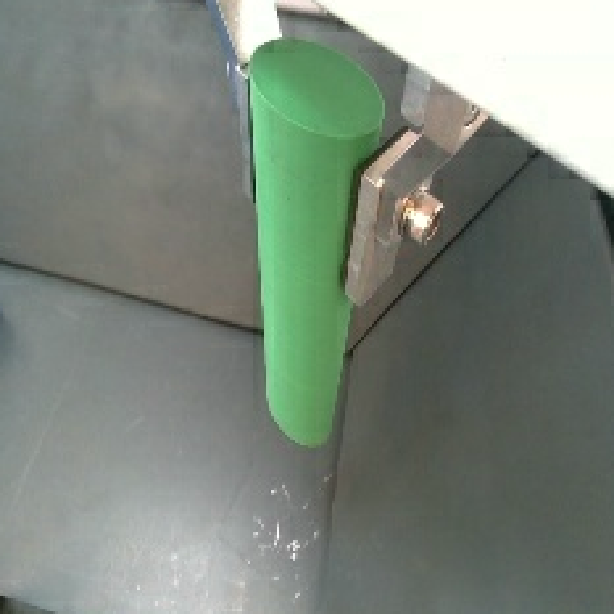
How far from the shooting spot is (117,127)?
0.38 meters

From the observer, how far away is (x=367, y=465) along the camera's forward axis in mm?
310

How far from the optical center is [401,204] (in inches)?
4.44

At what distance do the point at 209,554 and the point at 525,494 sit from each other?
0.21 m

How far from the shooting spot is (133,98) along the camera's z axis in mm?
373

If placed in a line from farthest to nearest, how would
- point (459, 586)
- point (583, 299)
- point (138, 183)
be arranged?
point (138, 183)
point (583, 299)
point (459, 586)

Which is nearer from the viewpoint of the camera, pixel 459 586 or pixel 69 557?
pixel 459 586

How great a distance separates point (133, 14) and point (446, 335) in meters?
0.34

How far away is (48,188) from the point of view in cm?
39.4

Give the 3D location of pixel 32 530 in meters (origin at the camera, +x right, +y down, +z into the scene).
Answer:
(-0.210, 0.129, 0.302)

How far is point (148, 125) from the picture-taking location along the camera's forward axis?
374 millimetres

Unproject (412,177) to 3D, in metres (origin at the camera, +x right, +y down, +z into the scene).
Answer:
(0.028, -0.026, 0.111)

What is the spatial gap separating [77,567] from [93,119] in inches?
11.52

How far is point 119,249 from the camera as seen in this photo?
39.4cm

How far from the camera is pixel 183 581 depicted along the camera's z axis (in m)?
0.29

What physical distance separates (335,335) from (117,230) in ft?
0.98

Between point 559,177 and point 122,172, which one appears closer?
point 559,177

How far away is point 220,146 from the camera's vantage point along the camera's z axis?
370 millimetres

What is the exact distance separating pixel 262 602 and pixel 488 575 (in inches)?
6.06

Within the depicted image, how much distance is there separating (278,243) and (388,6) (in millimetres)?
77

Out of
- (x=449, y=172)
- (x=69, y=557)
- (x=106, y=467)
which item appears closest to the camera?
(x=69, y=557)

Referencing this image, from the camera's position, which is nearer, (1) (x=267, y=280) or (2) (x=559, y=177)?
(1) (x=267, y=280)

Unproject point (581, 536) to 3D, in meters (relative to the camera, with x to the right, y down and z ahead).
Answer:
(0.133, 0.084, 0.205)
